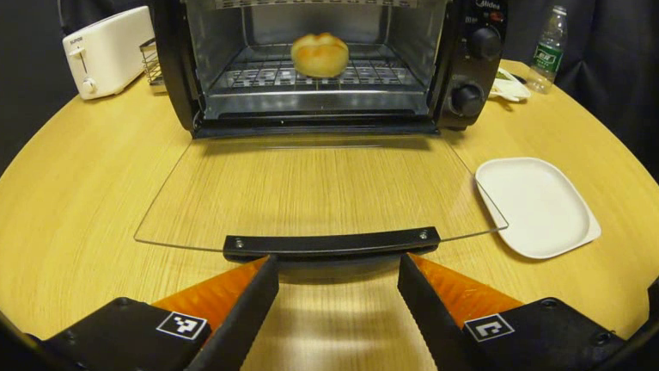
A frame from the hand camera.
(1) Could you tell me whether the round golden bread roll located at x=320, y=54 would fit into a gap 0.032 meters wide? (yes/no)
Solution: no
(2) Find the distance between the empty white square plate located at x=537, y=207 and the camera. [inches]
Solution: 8.3 inches
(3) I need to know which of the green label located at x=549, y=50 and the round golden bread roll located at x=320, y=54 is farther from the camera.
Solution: the green label
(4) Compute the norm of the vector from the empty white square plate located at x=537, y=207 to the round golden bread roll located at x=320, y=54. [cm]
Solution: 28.8 centimeters
